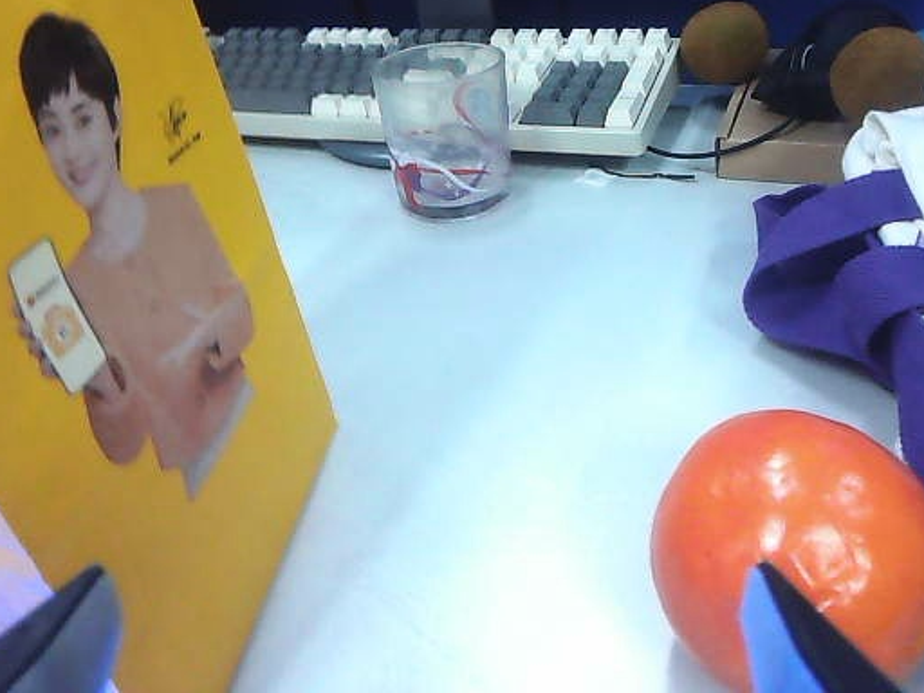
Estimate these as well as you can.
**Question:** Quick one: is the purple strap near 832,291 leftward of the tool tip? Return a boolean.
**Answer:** false

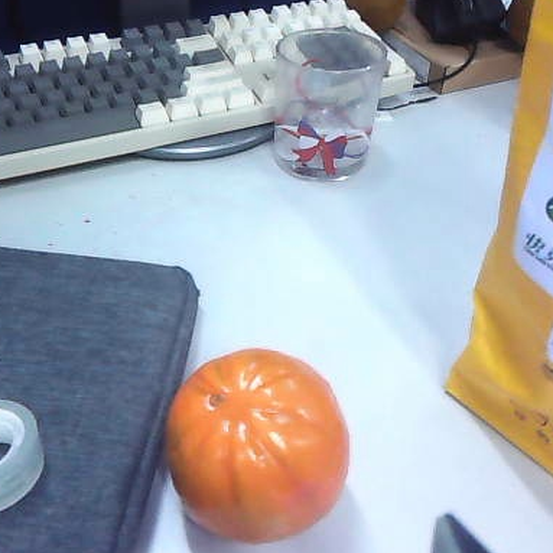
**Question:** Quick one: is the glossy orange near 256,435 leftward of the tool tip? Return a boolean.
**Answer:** false

